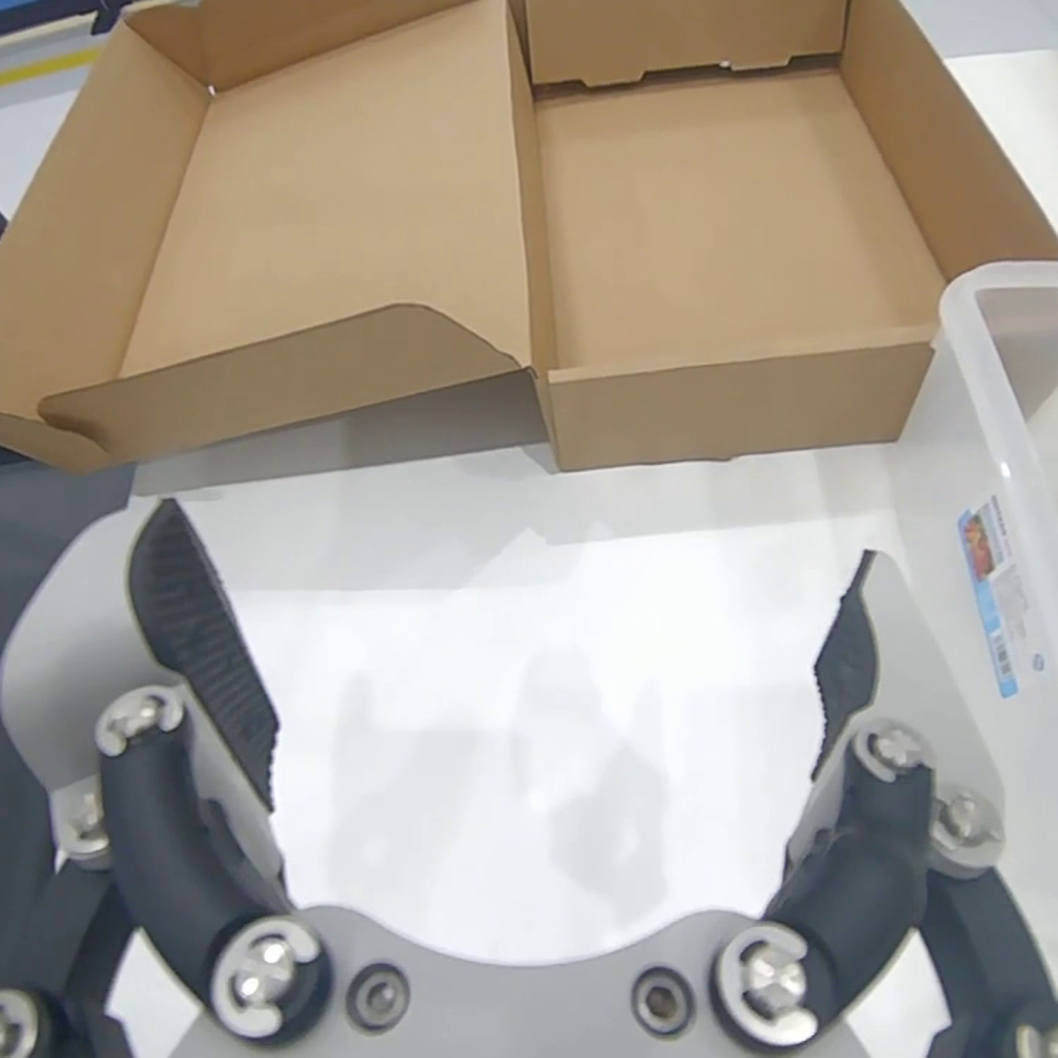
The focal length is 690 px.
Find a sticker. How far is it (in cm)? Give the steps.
Position in the image: (990, 555)
Edges: (978, 508), (1023, 683)
Size in pixels = √((1023 - 978)² + (683 - 508)²) = 181 px
Real size ≈ 5.3 cm
Depth = focal length · real size / size in pixels = 690 · 5.3 / 181 = 20.2 cm
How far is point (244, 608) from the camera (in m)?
0.29
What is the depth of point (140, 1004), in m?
0.23
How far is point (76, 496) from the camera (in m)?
0.57
